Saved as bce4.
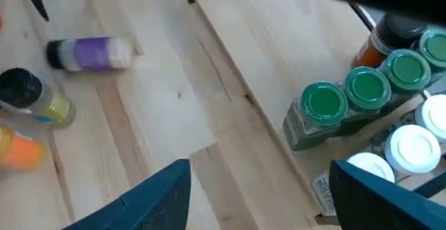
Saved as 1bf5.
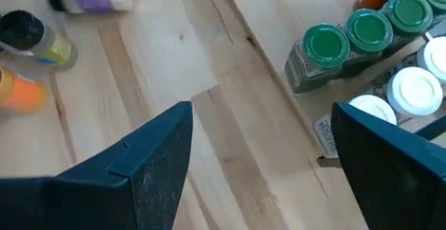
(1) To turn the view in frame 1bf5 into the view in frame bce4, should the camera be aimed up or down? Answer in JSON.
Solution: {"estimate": "up"}
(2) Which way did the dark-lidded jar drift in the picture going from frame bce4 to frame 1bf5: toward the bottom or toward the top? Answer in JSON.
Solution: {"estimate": "toward the top"}
